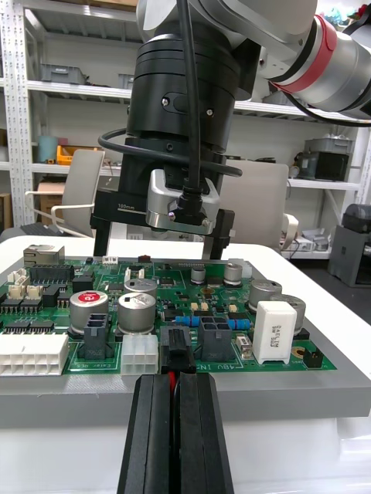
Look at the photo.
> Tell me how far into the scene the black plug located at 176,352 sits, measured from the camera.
It's 0.111 m away.
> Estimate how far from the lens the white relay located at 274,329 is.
The white relay located at 274,329 sits about 0.130 m away.
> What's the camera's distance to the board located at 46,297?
The board located at 46,297 sits about 0.170 m away.
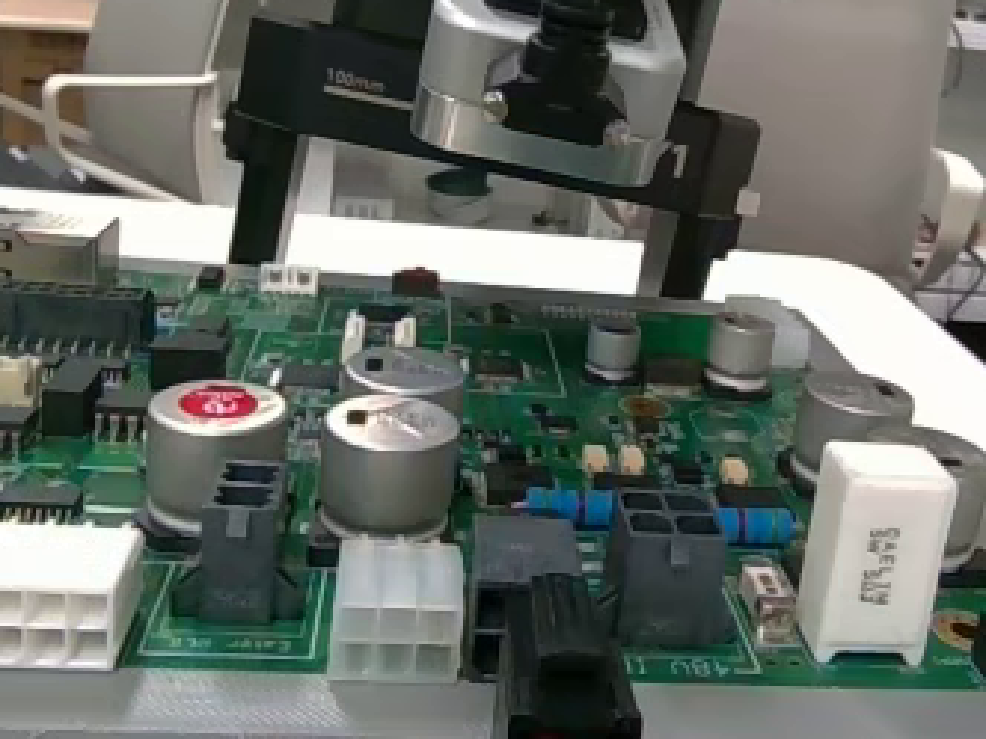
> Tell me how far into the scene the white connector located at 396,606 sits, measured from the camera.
It's 0.129 m away.
